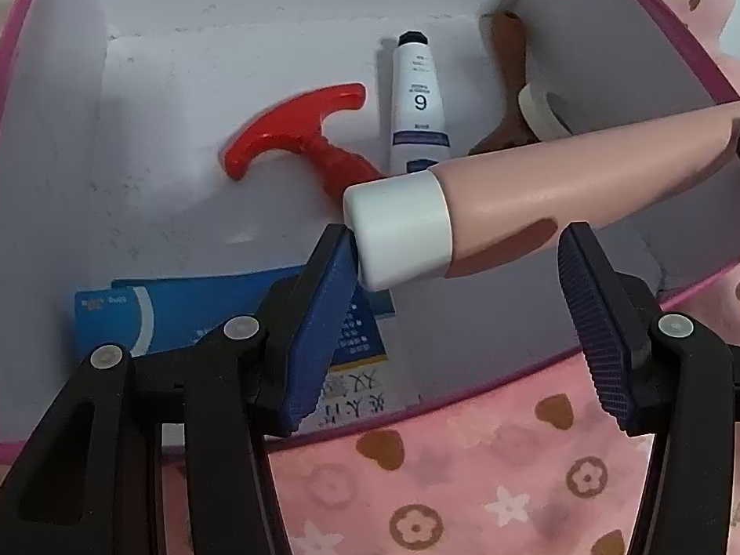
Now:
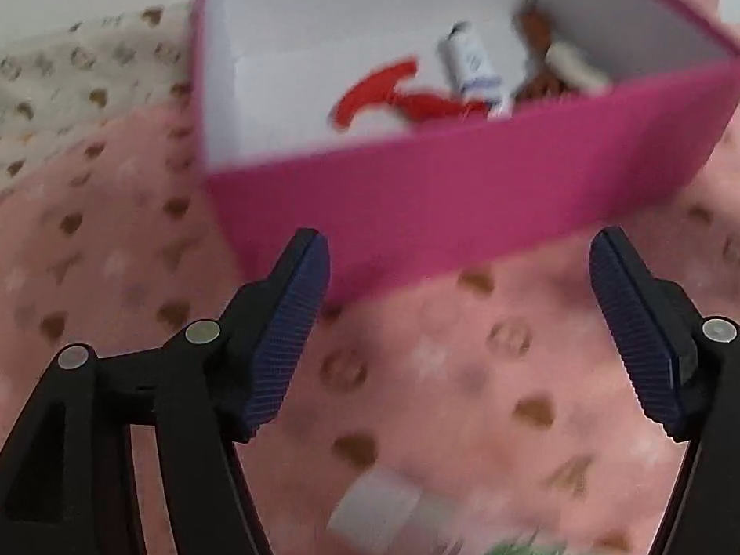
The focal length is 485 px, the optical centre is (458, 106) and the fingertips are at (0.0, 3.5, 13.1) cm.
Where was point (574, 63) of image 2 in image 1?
[553, 117]
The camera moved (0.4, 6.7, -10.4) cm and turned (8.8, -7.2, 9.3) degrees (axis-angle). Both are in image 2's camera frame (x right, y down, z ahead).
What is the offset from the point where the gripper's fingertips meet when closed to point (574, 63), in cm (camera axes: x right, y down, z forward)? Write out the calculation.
Same point in image 1: (553, 117)
Lens distortion: small
Corrected for the turn = (553, 117) rotated by (-8.8, 7.2, -9.3) degrees = (627, 172)
Disparity in y = 172 - 63 = 109 px
Pixels from centre = 172 - 106 = 66 px
Depth = (focal length × move down - pixels from centre × move ahead) / disparity = (485 × 6.7 - 66 × (-10.4)) / 109 = (3249.5 - (-686.4)) / 109 = 3935.9 / 109 = 36.1 cm
Right of the camera ≈ 8.8 cm
Down from the camera ≈ -3.3 cm
From the fingertips = (right, down, depth) - fingertips = (8.8, -3.3, 36.1) - (0.0, 3.5, 13.1) = (8.8, -6.8, 23.0) cm
Is that point where the fingertips would close? no
